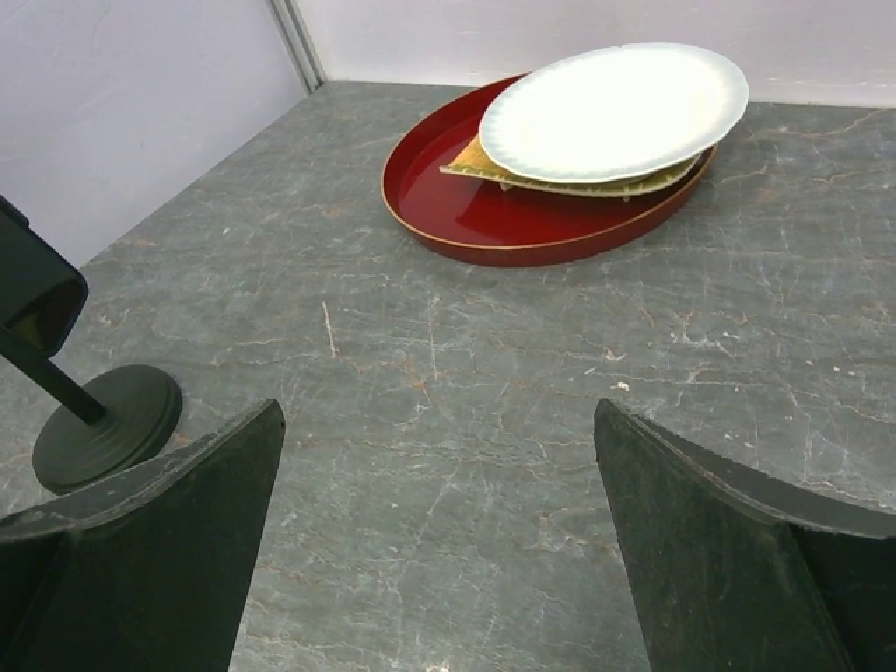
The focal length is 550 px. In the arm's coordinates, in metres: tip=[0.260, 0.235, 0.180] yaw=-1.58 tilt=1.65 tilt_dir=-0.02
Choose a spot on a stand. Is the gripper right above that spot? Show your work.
Stand: pixel (114, 423)
Where the gripper would land: (525, 616)
Error right in the picture ≈ -0.285 m
Error up in the picture ≈ 0.148 m
Picture right, in the arm's axes = (cos(yaw), sin(yaw)) = (cos(-1.58), sin(-1.58)) = (-0.009, -1.000)
Picture up, in the arm's axes = (-sin(yaw), cos(yaw)) = (1.000, -0.009)
Move = error right * picture right + error up * picture up = -0.285 * (-0.009, -1.000) + 0.148 * (1.000, -0.009) = (0.151, 0.284) m
Target = tip + move = (0.260, 0.235) + (0.151, 0.284) = (0.411, 0.519) m
Length of the move = sqrt(0.151^2 + 0.284^2) = 0.322 m
Lined up (within 0.02 m)? 0.322 >= 0.02, so no
